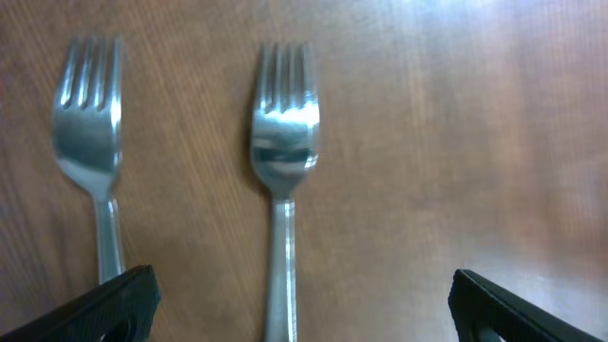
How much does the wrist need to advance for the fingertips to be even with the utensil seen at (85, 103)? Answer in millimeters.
59 millimeters
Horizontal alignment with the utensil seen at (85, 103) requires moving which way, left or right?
Left
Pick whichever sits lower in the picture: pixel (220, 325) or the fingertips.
Pixel (220, 325)
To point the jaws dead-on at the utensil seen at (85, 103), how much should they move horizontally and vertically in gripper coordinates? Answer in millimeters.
Left: 93 millimeters; up: 43 millimeters
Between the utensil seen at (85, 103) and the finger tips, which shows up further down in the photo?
The finger tips
